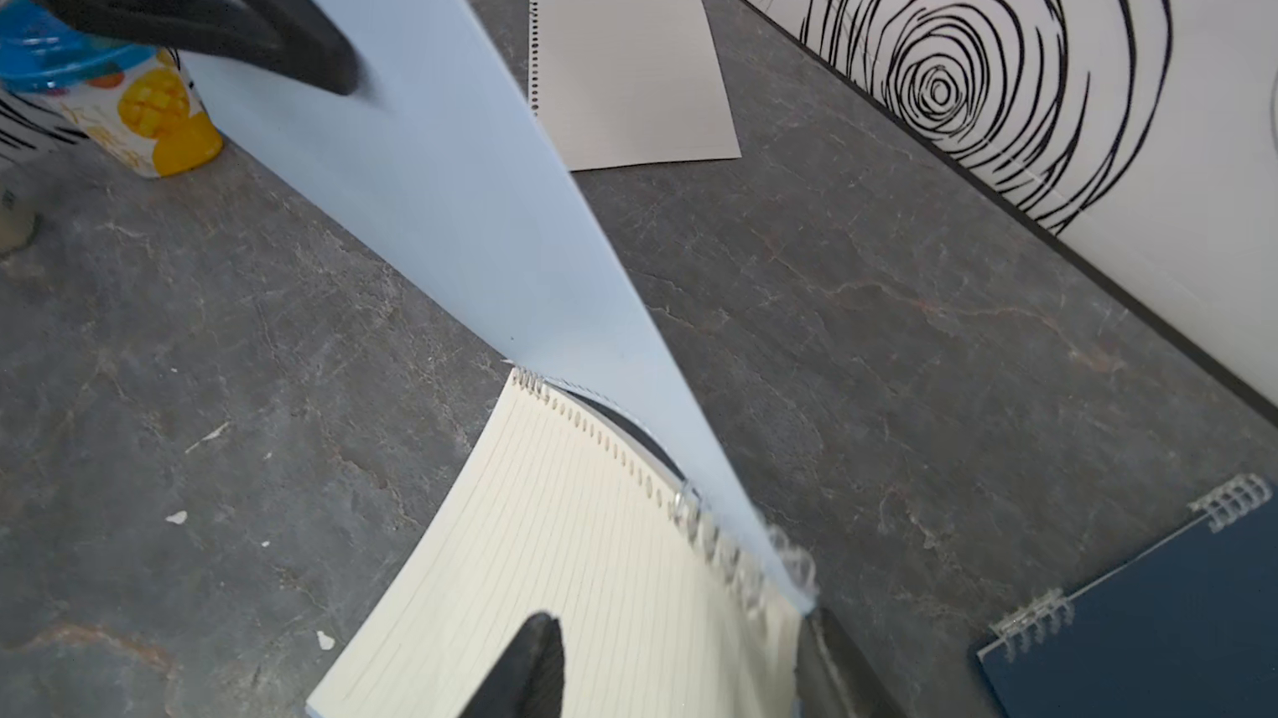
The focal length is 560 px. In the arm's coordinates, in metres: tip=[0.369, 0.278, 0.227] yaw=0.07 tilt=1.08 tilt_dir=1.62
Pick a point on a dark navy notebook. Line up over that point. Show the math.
Dark navy notebook: pixel (1220, 686)
Going straight down, the gripper lands at: (664, 707)
Gap right in the image ≈ 0.269 m
Gap up in the image ≈ 0.011 m
Image right, in the arm's axes = (cos(yaw), sin(yaw)) = (cos(0.07), sin(0.07)) = (0.998, 0.070)
Image up, in the arm's axes = (-sin(yaw), cos(yaw)) = (-0.070, 0.998)
Move = gap right * image right + gap up * image up = 0.269 * (0.998, 0.070) + 0.011 * (-0.070, 0.998) = (0.268, 0.030) m
Target = tip + move = (0.369, 0.278) + (0.268, 0.030) = (0.637, 0.308) m
Distance to move = sqrt(0.268^2 + 0.030^2) = 0.270 m
Lined up already (within 0.02 m)? 0.270 >= 0.02, so no
